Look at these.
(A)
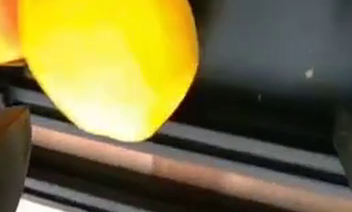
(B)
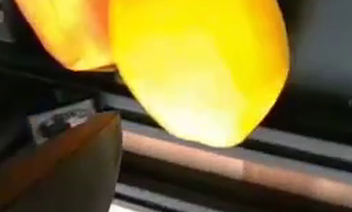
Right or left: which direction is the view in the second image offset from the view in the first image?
left
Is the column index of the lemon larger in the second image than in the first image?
yes
